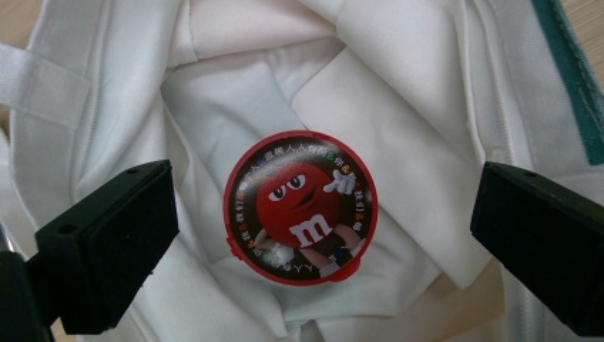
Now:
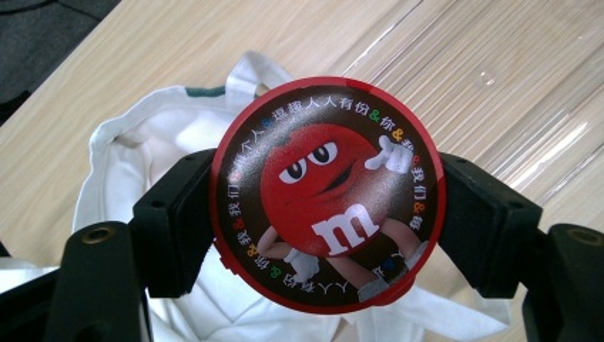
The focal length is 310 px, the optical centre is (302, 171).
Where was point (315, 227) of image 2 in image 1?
moved
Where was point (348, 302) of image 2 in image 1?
on the gripper
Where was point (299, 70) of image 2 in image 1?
out of view
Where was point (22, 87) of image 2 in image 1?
out of view
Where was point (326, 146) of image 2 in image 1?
moved
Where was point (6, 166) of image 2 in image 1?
out of view
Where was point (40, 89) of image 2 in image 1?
out of view
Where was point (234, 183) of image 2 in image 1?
moved
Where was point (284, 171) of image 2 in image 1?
moved
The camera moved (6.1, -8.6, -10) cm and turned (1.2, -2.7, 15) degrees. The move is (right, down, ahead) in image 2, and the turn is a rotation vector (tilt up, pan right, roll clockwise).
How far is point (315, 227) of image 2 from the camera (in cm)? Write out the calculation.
Match in image 1: it moved, so can't triangulate
Depth by eye ≈ 7.3 cm
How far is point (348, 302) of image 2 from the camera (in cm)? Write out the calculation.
Match in image 1: it moves with the camera, so can't triangulate
Depth by eye ≈ 7.5 cm
